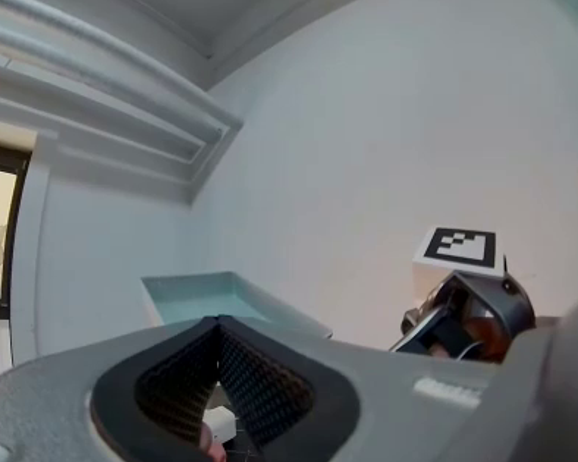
Which is closer: point (200, 9), point (324, 41)? Tell me briefly. -> Point (324, 41), it seems.
In this picture, how far from the camera is point (320, 77) in cm? Round it. Tell me briefly. -> Estimated at 108 cm.
Could you estimate how far point (187, 90) is from the camera in cm? Round it. Tell me briefly. -> Around 90 cm.
How far away does point (84, 187) sit from the point where this was shot in cm? Round it. Tell me briefly. -> I'd say 81 cm.
how far away is point (263, 209) from the camera in this shot
(Unit: cm) Round it. Tell me briefly. -> That's 118 cm.
How far do you reckon point (187, 90) is from point (84, 187) in cm? Round it. Tell me briefly. -> Around 76 cm.
Camera distance of point (144, 140) in cm? Round it. Tell me briefly. -> Its depth is about 117 cm.
